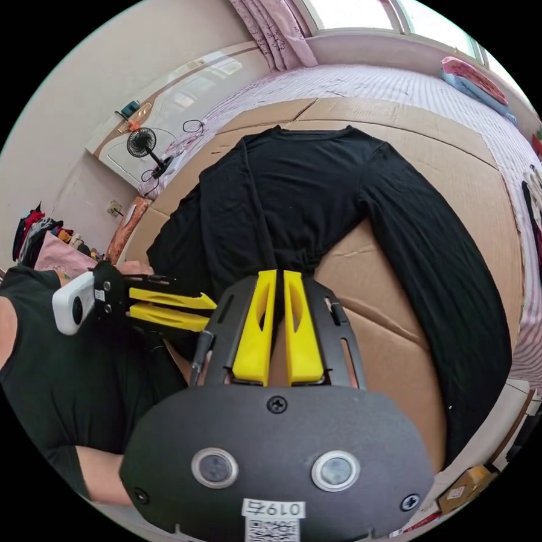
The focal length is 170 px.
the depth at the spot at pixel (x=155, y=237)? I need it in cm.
Approximately 62.4 centimetres.
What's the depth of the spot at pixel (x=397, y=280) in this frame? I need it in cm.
Approximately 22.5 centimetres.
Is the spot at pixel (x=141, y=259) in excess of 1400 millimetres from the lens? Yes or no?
No.
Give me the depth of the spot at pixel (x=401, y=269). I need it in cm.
Approximately 22.2 centimetres.
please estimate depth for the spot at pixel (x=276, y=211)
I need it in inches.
Approximately 14.6 inches.
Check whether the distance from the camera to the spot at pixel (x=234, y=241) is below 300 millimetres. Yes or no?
No.
